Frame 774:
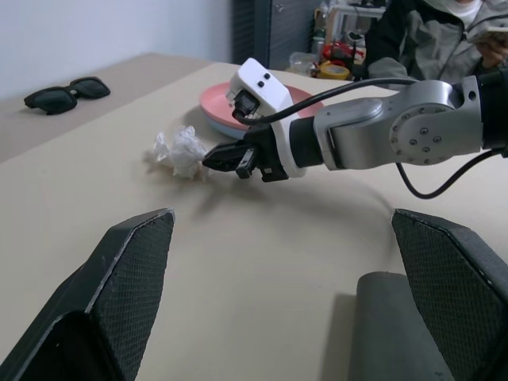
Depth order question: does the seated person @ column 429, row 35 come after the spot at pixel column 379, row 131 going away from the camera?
Yes.
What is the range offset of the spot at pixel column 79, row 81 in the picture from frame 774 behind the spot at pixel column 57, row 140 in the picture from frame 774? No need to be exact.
Around 136 millimetres.
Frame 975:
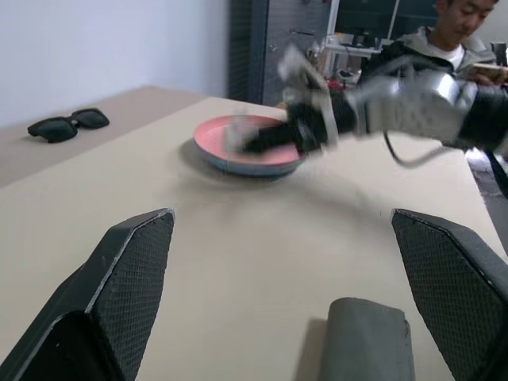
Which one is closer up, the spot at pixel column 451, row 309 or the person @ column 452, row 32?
The spot at pixel column 451, row 309.
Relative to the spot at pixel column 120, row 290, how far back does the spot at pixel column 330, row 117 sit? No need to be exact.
Around 292 millimetres.
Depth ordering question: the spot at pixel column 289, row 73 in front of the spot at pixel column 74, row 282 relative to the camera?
No.
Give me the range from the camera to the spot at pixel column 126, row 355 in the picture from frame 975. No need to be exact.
Around 66 millimetres.
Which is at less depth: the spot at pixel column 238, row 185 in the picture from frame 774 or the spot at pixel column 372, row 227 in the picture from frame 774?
The spot at pixel column 372, row 227 in the picture from frame 774.
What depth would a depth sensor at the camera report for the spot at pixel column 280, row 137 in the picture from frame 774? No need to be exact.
Around 295 millimetres.
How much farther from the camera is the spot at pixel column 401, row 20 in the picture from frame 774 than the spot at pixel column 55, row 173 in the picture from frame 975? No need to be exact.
540 millimetres.
